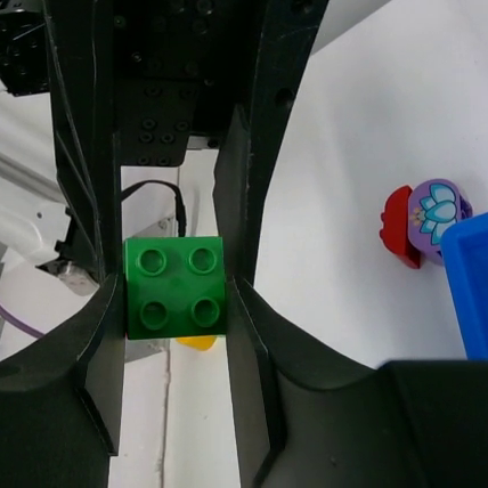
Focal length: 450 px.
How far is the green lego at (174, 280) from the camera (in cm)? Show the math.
Physical size ≈ 3.0 cm
Edges: (173, 239), (177, 337)
Size in the image = √((177 − 173)² + (337 − 239)²) = 98 px
Depth = focal length × physical size ÷ size in the image = 450 × 3.0 ÷ 98 = 13.8 cm
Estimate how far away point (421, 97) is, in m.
0.437
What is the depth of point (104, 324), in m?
0.099
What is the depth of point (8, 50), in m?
0.258
